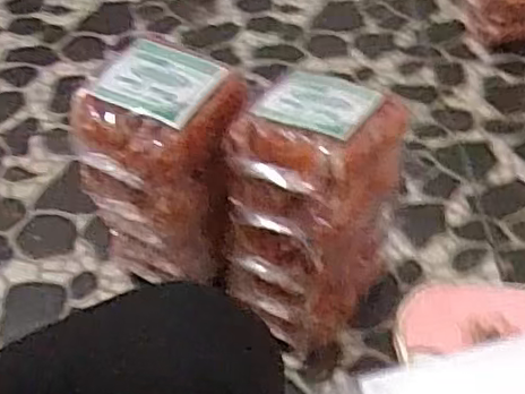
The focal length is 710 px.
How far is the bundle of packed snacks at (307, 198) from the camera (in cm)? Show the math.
Edges: (353, 82), (291, 355)
True size ≈ 29.3 cm
Apparent size = √((353 − 291)² + (355 − 82)²) = 280 px
Depth = focal length × true size / apparent size = 710 × 29.3 / 280 = 74.3 cm
